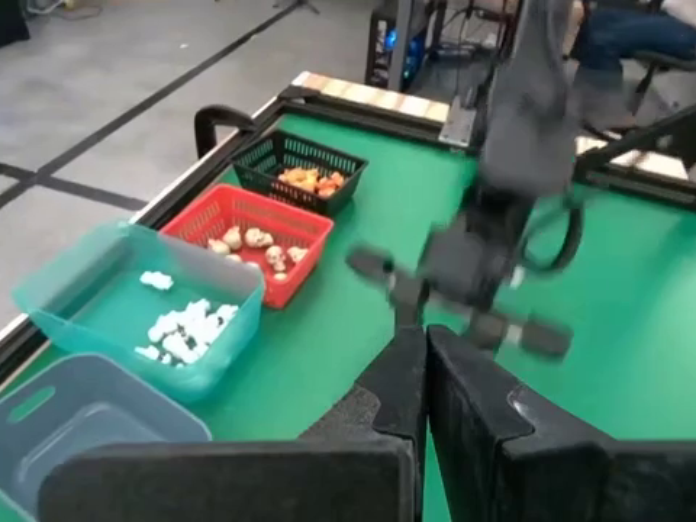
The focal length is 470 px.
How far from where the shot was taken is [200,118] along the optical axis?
2.494 feet

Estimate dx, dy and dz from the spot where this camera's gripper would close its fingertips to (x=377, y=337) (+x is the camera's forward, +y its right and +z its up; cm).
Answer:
(38.4, 1.4, -6.0)

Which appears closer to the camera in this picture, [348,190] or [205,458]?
[205,458]

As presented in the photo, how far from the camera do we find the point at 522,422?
6.1cm

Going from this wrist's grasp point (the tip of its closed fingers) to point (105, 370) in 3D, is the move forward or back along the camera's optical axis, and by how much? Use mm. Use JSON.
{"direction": "forward", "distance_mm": 279}

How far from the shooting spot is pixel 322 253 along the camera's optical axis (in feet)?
1.910

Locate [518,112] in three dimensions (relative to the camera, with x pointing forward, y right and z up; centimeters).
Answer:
(29.6, 11.0, 9.6)

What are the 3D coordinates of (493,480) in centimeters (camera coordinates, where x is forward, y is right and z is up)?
(5.9, 1.9, -2.8)

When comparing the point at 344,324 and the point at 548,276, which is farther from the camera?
the point at 548,276

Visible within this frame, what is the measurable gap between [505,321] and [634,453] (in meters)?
0.319

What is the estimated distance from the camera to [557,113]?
293mm

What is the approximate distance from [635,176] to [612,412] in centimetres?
49.2

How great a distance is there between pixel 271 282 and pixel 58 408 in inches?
7.92

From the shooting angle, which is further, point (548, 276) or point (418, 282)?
point (548, 276)

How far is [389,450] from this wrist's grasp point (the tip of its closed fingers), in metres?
0.075

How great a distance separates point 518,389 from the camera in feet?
0.232

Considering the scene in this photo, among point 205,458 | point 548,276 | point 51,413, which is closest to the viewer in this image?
point 205,458

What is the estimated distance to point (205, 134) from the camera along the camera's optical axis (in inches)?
30.54

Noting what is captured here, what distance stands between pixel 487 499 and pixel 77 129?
2.742m

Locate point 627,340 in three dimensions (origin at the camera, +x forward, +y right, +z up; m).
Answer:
(0.515, 0.321, -0.091)

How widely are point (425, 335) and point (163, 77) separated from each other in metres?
3.188

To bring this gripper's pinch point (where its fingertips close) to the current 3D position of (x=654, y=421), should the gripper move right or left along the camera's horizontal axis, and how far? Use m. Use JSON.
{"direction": "right", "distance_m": 0.286}

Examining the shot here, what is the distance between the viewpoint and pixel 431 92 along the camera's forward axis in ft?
8.759

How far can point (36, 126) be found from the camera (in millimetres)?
2358

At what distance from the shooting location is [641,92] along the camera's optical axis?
8.990 feet

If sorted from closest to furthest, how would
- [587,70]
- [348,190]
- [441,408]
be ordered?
[441,408], [348,190], [587,70]

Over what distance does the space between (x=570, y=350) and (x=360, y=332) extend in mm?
232
